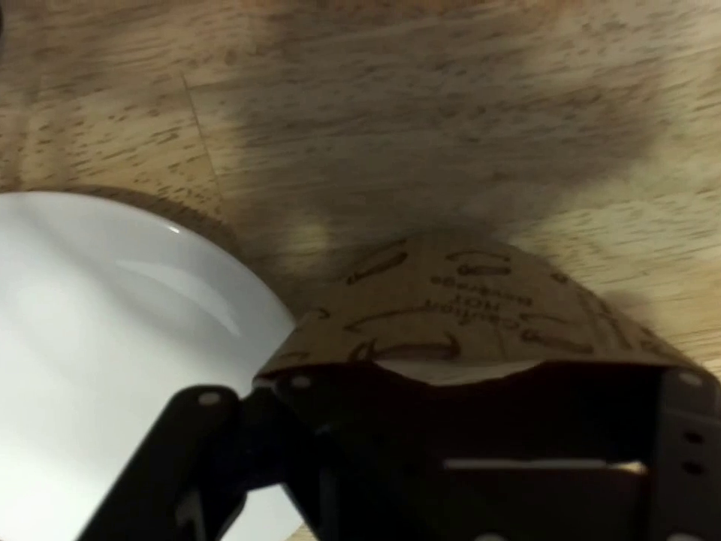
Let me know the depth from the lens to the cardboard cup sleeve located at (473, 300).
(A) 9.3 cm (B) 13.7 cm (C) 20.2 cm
B

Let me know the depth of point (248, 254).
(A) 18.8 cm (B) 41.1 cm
A

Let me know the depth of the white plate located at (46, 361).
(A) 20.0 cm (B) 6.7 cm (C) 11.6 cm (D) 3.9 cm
A

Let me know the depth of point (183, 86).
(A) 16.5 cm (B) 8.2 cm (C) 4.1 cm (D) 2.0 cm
A

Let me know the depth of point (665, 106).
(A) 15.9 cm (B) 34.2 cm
A

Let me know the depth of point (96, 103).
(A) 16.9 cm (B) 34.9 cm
A

